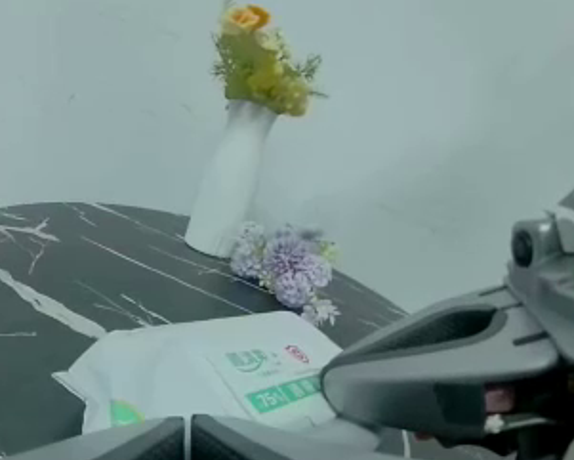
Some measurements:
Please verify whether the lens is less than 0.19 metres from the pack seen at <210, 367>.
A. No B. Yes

B

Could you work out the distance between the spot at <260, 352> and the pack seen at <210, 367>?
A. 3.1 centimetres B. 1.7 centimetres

A

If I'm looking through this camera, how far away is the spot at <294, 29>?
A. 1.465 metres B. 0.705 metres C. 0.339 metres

B

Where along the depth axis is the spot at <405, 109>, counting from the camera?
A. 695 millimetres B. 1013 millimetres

A

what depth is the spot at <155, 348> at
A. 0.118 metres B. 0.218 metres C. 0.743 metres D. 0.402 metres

A

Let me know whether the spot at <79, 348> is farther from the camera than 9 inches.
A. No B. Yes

A

